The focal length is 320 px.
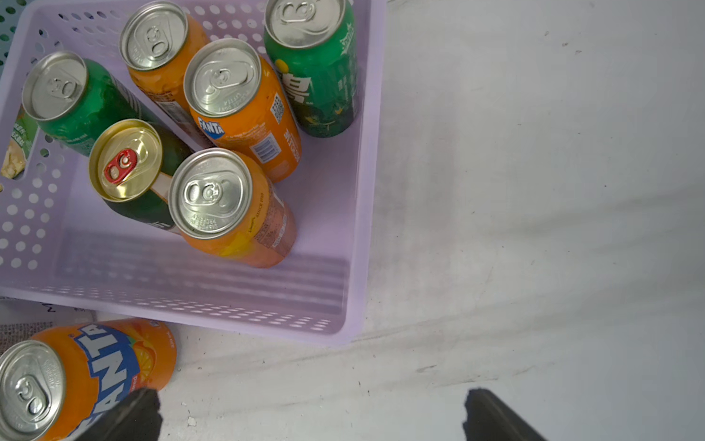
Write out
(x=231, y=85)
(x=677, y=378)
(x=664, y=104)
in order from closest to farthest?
1. (x=231, y=85)
2. (x=677, y=378)
3. (x=664, y=104)

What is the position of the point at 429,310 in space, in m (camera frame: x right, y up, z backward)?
(0.062, -0.071, -0.278)

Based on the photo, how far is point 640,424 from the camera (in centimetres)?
25.7

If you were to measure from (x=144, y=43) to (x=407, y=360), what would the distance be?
0.997 feet

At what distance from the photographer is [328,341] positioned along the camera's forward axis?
0.20 meters

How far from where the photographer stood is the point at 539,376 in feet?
0.87

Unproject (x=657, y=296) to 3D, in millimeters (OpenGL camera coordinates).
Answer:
(230, -54, -275)

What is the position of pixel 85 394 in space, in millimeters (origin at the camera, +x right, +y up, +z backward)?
(-164, -100, -174)

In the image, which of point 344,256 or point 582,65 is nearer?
point 344,256

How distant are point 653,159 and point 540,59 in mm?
120

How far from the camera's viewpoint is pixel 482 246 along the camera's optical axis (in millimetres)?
288

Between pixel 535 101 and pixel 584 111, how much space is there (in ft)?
0.13

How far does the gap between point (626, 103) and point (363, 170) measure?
0.825 ft

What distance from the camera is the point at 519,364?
0.877ft

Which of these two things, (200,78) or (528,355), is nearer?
(200,78)

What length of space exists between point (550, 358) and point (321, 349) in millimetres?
180

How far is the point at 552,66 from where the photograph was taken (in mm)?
320

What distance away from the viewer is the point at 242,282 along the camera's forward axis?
287 millimetres

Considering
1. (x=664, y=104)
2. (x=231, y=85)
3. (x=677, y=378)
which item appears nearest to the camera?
(x=231, y=85)

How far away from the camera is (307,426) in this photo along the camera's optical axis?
261mm

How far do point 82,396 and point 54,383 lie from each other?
0.056 ft

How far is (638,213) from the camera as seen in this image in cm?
28.9
